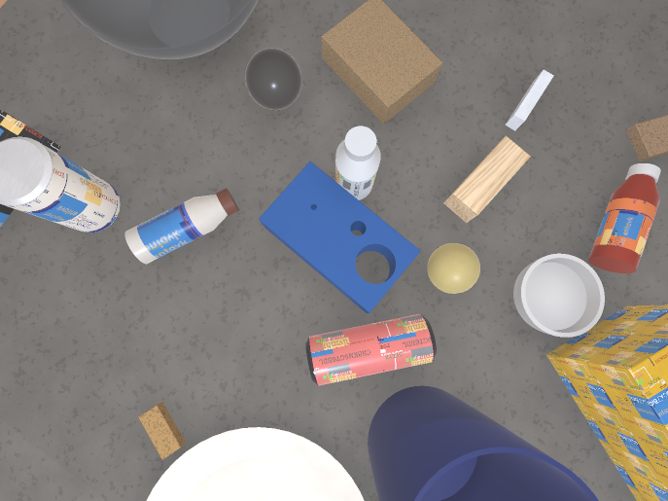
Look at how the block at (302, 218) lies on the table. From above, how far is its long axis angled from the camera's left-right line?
~40 degrees

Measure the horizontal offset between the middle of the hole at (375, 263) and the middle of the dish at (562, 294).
~21.4cm

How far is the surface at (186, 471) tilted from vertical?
~67 degrees

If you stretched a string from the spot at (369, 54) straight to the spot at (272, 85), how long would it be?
~12.1cm

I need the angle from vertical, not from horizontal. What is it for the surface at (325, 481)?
~68 degrees

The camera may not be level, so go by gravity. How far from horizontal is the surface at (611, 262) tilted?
~88 degrees

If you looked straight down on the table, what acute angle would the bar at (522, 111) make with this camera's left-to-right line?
~56 degrees

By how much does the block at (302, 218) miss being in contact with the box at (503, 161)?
~7.6cm

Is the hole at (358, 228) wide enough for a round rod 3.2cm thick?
Nope

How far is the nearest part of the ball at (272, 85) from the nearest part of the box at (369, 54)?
~4.3cm

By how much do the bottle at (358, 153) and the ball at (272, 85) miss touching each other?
~9.3cm

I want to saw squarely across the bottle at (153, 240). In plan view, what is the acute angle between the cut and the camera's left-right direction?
~61 degrees

